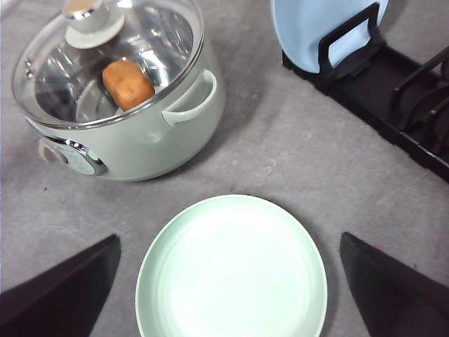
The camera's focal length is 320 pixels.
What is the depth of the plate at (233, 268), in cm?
34.3
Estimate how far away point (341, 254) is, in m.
0.11
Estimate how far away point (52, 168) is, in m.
0.48
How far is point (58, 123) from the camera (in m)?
0.34
